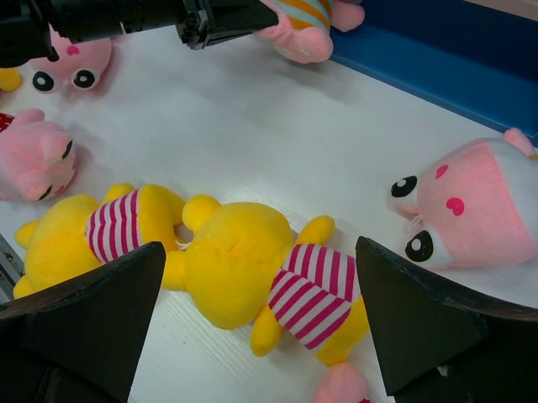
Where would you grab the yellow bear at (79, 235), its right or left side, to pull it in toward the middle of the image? Right
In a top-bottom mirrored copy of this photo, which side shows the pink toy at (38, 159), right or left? Left
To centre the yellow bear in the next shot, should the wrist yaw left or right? Left
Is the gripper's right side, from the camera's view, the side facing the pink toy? No
